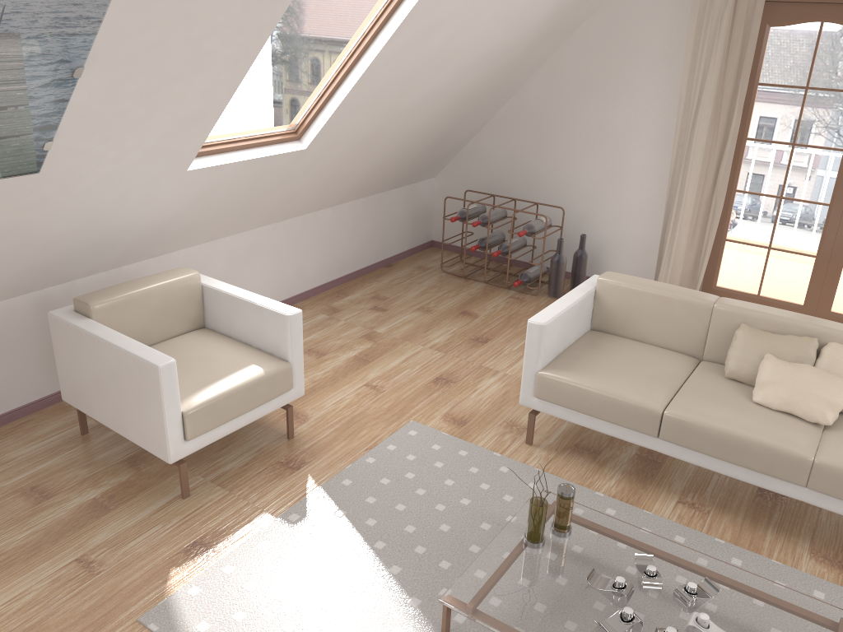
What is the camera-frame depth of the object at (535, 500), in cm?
249.7
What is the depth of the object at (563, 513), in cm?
258.6
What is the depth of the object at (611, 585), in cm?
236.3
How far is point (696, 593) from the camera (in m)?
2.323
